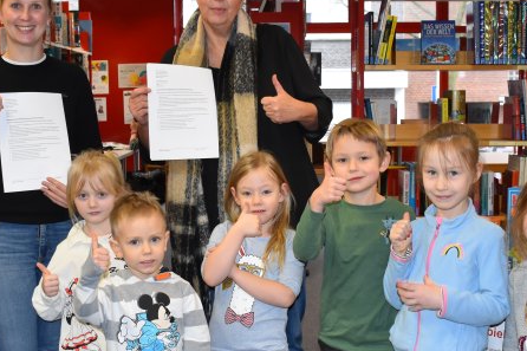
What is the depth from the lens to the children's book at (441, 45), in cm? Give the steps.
Edges: (439, 20), (439, 64)
Physical size across the line of sight ≈ 29.4 cm
Size in the image = 64 − 20 = 44 px
Focal length ≈ 710 px
Depth = focal length × physical size / size in the image = 710 × 29.4 / 44 = 474.4 cm
